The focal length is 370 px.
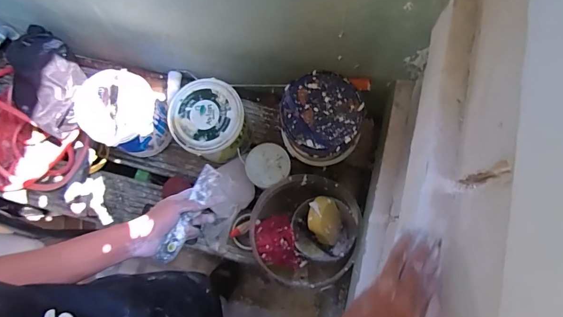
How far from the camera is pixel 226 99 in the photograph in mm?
889

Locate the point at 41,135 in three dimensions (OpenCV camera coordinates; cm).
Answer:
(-68.2, -6.5, 104.5)

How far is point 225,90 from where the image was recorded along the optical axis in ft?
2.93

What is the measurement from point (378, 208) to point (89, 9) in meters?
0.79

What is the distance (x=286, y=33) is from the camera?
30.02 inches

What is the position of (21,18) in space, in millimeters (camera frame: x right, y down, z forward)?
(-691, -373, 982)

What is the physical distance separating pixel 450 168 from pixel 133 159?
880 mm

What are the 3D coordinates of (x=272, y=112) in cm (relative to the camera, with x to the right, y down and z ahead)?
(-2.5, -13.3, 107.6)

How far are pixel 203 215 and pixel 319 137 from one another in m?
0.25

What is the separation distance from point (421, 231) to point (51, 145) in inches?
41.24

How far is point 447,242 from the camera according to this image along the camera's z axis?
1.482ft

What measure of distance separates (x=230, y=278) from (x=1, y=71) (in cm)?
105.3

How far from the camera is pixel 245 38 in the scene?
2.663 feet

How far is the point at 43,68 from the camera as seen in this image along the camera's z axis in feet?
2.99

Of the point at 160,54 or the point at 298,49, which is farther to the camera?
the point at 160,54

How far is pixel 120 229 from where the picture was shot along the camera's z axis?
54.2 cm

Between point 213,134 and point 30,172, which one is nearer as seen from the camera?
point 213,134

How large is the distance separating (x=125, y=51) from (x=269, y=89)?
0.41 metres

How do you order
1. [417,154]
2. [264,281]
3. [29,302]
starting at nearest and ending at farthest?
[29,302], [417,154], [264,281]

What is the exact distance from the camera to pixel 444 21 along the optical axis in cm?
56.5

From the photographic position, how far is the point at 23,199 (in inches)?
40.40

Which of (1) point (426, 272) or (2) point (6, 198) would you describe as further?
(2) point (6, 198)

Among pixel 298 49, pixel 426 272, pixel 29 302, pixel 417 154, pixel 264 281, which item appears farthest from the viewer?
pixel 264 281
